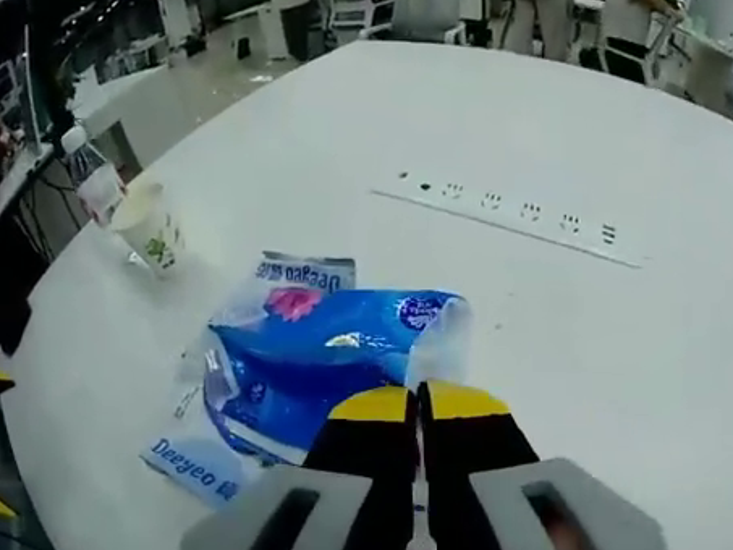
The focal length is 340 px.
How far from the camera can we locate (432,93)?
1.692ft

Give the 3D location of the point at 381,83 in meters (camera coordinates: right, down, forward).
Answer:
(0.018, -0.358, 0.572)

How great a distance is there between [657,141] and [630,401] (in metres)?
0.435

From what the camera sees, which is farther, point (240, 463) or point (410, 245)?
point (410, 245)

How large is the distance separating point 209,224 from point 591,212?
0.427 metres

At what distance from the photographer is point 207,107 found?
276.1 cm

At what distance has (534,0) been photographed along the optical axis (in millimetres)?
1530

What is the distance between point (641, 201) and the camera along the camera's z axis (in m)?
0.287

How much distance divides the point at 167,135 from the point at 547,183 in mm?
2020

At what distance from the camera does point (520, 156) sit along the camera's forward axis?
368 mm

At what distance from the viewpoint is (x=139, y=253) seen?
0.294 m

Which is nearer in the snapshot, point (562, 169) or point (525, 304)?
point (525, 304)

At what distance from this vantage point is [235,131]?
536 mm

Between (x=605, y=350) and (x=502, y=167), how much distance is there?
240 millimetres

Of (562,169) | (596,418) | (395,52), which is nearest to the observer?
(596,418)

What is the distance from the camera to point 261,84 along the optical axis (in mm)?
2863

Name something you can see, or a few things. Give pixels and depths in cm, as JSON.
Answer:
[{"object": "blue plastic pack", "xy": [322, 356], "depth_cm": 13.8}]

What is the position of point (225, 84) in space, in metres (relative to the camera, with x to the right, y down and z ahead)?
(-1.669, -2.051, 3.192)
